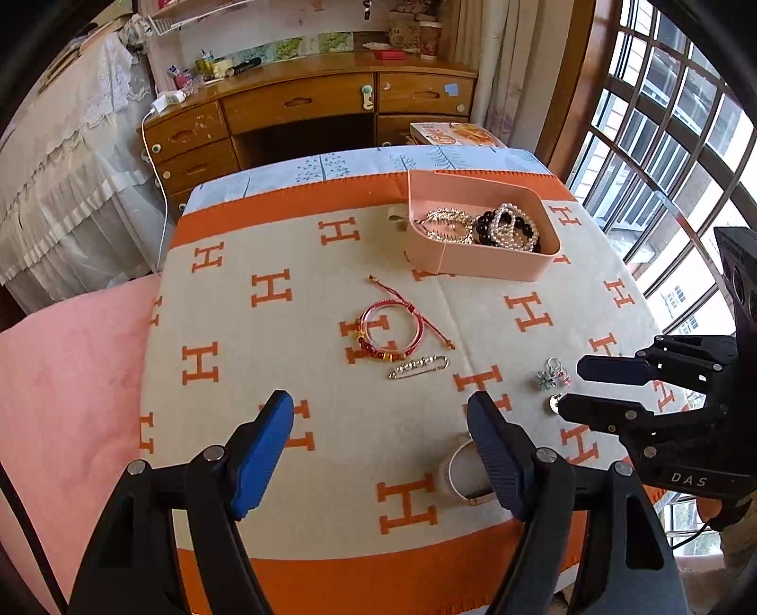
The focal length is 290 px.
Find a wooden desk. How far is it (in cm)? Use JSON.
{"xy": [308, 100], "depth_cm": 70.6}
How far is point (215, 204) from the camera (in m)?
0.38
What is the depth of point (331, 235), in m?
0.34
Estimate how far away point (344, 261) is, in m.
0.32
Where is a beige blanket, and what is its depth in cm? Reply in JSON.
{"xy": [294, 360], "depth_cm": 25.9}
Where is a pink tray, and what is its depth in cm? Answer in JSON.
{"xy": [478, 263], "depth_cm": 28.5}
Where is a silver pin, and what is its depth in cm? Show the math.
Pixel: (419, 367)
Opposite edges: (390, 373), (448, 359)
Size in the image = √((448 − 390)² + (373 − 359)²) = 60 px
Real size ≈ 5.5 cm
Distance from the camera = focal length × real size / size in the image = 290 × 5.5 / 60 = 26.6 cm
